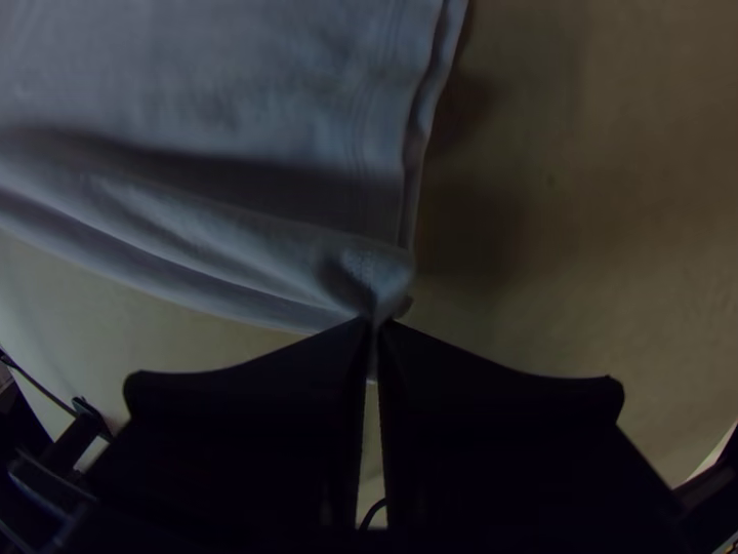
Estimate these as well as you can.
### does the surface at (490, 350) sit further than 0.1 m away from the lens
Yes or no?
Yes.

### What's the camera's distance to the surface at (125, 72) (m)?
About 0.101 m.

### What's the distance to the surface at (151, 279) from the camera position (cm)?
About 13.8 cm.

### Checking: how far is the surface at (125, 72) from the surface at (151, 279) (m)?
About 0.092 m.

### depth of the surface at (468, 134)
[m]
About 0.112 m.

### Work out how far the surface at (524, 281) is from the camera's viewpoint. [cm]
About 13.3 cm.

